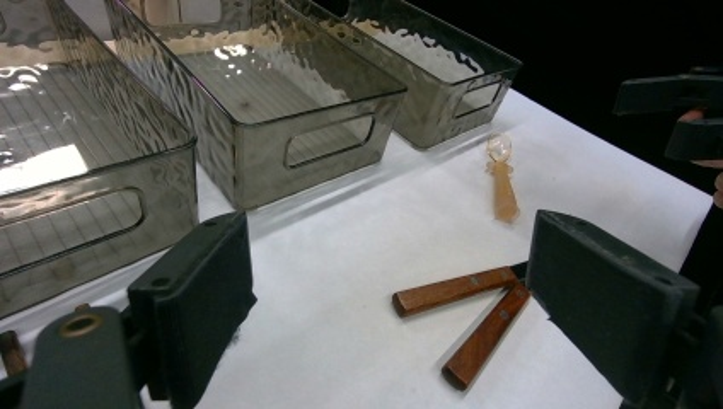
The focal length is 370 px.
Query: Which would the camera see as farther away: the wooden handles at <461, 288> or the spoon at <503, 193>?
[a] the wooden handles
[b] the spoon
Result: b
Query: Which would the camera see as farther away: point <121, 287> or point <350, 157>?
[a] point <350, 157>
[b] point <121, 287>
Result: a
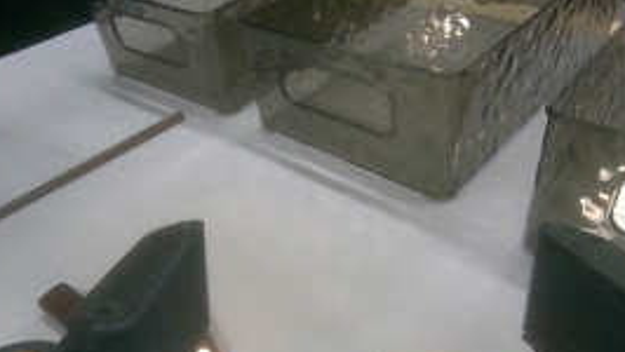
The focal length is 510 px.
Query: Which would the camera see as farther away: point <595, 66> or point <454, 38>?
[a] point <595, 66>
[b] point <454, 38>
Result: b
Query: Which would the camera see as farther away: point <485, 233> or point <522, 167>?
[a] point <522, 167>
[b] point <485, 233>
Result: a
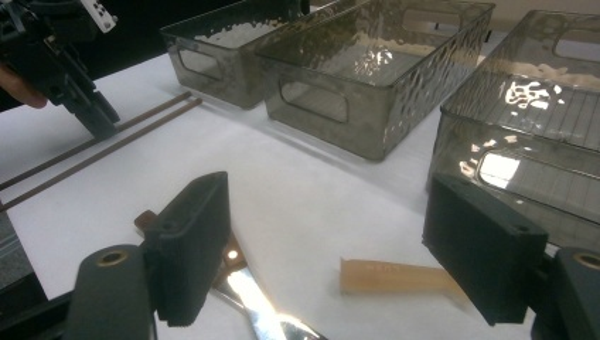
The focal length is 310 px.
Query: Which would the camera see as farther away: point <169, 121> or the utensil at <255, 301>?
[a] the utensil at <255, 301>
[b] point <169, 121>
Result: b
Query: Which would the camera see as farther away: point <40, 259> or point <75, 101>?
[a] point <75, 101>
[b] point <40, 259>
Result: a
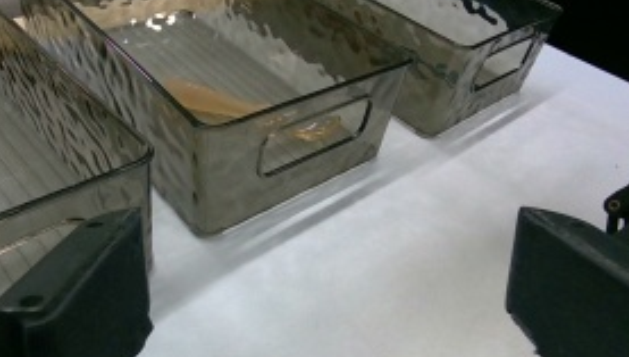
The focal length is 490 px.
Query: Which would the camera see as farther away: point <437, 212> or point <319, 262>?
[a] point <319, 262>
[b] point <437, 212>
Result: b
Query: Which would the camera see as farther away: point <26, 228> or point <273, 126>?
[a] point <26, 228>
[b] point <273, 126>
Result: b
